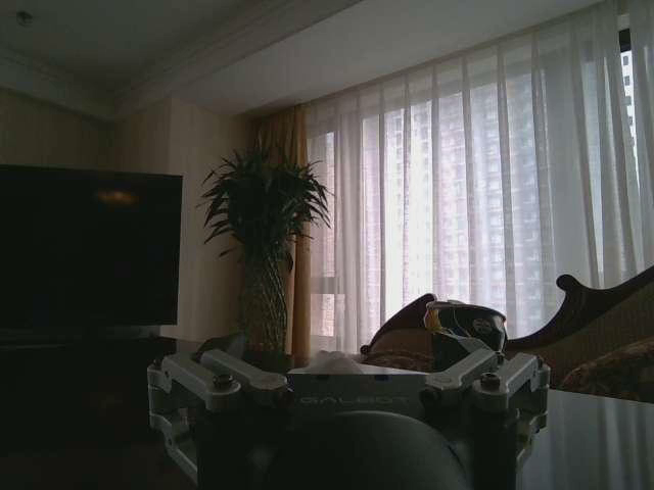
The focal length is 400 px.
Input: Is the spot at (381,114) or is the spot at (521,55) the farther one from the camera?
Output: spot at (381,114)
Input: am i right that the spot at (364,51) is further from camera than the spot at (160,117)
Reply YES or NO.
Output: NO.
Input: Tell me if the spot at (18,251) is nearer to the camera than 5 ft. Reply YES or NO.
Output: NO.
